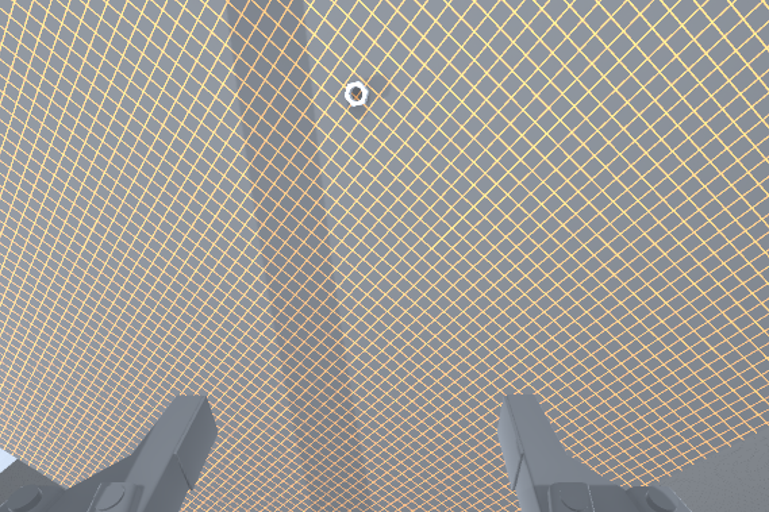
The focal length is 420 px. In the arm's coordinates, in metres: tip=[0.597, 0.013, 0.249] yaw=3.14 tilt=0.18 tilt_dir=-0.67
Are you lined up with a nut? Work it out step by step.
Nut: pixel (349, 93)
Going straight down, the gripper lands at: (423, 202)
Error right in the image: about -0.047 m
Error up in the image: about 0.069 m
Image right, in the arm's axes = (cos(yaw), sin(yaw)) = (cos(3.14), sin(3.14)) = (-1.000, 0.002)
Image up, in the arm's axes = (-sin(yaw), cos(yaw)) = (-0.002, -1.000)
Move = error right * image right + error up * image up = -0.047 * (-1.000, 0.002) + 0.069 * (-0.002, -1.000) = (0.047, -0.069) m
Goal = tip + move = (0.597, 0.013) + (0.047, -0.069) = (0.644, -0.056) m
Distance to move = sqrt(0.047^2 + (-0.069)^2) = 0.083 m
Lined up (within 0.02 m)? 0.083 >= 0.02, so no
